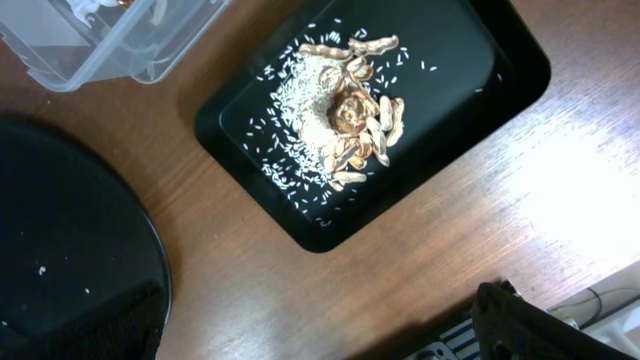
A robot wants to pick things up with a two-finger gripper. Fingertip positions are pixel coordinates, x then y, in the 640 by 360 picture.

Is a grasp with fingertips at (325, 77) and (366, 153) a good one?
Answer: Yes

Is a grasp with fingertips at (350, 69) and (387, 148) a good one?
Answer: No

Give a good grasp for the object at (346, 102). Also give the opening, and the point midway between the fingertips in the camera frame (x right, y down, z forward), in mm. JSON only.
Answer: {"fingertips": [[322, 140], [377, 77]], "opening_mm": 77, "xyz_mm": [30, -66, 307]}

